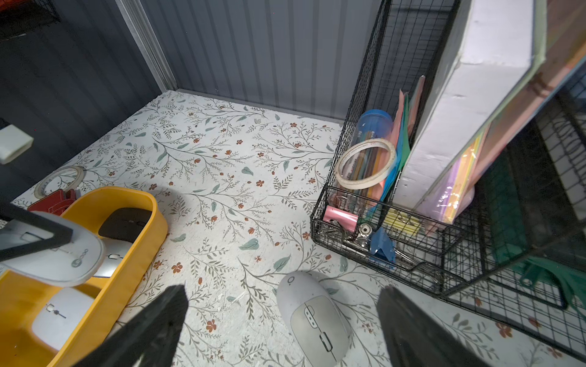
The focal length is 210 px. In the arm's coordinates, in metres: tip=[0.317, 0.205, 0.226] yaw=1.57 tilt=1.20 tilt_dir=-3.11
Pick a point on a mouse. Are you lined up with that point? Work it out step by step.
Mouse: pixel (314, 320)
Where the gripper would land if lowered straight down: (298, 346)
Error right in the picture ~ 0.020 m
Error up in the picture ~ 0.022 m
Picture right, in the arm's axes = (cos(yaw), sin(yaw)) = (cos(1.57), sin(1.57)) = (0.001, 1.000)
Picture up, in the arm's axes = (-sin(yaw), cos(yaw)) = (-1.000, 0.001)
Move = error right * picture right + error up * picture up = 0.020 * (0.001, 1.000) + 0.022 * (-1.000, 0.001) = (-0.022, 0.020) m
Target = tip + move = (0.317, 0.205) + (-0.022, 0.020) = (0.295, 0.225) m
Length of the move = sqrt((-0.022)**2 + 0.020**2) = 0.030 m
Lined up (within 0.02 m)? 0.030 >= 0.02, so no
